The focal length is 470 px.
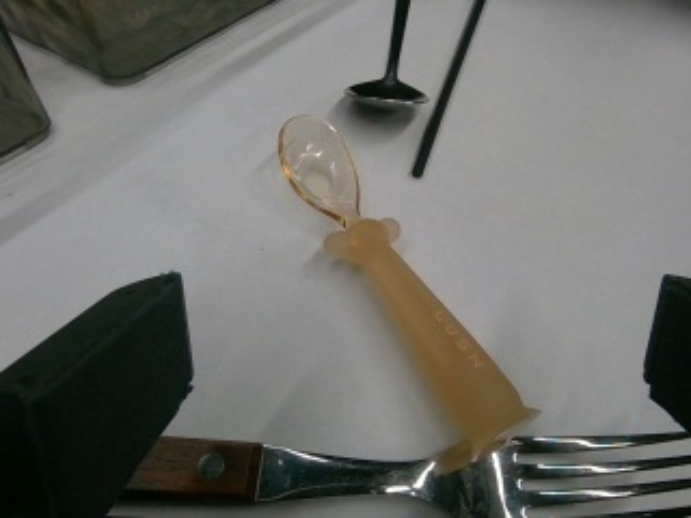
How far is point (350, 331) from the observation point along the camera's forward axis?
0.462 feet

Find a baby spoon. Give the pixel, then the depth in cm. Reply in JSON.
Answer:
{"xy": [404, 303], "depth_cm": 13.2}

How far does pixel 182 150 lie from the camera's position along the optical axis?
0.184m

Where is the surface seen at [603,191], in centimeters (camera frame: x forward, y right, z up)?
(18.9, 10.8, 2.9)

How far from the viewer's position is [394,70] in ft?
0.750

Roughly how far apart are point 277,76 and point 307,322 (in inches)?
5.19

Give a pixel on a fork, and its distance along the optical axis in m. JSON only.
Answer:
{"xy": [437, 482], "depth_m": 0.113}

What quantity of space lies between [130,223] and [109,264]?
0.057ft

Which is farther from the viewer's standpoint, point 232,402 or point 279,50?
point 279,50

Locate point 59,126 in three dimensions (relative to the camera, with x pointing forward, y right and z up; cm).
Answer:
(18.7, -11.0, 5.2)

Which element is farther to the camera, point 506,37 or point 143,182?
point 506,37

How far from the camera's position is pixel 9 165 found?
17.2 cm

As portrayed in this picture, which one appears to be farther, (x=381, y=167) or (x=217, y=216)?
(x=381, y=167)

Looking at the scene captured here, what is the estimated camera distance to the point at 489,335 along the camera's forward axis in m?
0.143

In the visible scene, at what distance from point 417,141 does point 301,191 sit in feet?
0.198

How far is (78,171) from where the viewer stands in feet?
0.567

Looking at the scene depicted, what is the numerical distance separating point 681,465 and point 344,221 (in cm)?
12.2

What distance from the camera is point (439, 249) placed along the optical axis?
162mm

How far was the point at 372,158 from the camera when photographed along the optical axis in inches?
7.44
